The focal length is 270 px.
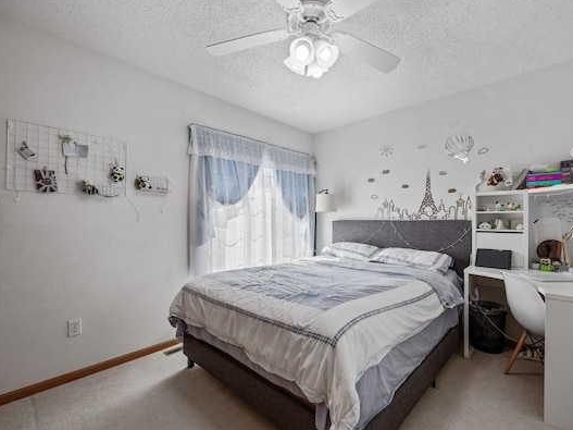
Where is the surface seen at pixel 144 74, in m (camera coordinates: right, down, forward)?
(-1.32, -1.32, 2.70)

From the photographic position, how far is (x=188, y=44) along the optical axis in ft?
7.40

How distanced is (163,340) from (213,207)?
55.6 inches

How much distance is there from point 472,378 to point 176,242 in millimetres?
2886

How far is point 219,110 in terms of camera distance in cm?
323

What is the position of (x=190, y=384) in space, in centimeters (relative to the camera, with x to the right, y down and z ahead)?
(-70, 126, 206)

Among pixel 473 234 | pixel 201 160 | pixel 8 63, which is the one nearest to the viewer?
pixel 8 63

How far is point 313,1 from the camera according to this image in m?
1.51

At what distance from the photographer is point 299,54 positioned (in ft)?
5.28

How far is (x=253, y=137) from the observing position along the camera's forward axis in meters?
3.56

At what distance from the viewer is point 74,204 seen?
2308mm

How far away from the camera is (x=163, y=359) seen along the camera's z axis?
8.19 ft

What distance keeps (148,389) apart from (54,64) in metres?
2.54

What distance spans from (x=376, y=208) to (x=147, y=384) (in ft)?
9.88

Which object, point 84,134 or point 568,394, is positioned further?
point 84,134

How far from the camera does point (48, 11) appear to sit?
78.8 inches

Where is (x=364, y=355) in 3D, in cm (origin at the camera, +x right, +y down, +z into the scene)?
(37, 65, 121)

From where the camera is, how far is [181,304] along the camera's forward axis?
7.20 feet

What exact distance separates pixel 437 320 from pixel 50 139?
321 centimetres

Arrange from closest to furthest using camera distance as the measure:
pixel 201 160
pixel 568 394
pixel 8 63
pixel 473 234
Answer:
pixel 568 394 → pixel 8 63 → pixel 473 234 → pixel 201 160

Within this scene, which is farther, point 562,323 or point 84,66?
point 84,66

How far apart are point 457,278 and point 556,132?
1.57 meters

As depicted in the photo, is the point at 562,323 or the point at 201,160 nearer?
the point at 562,323
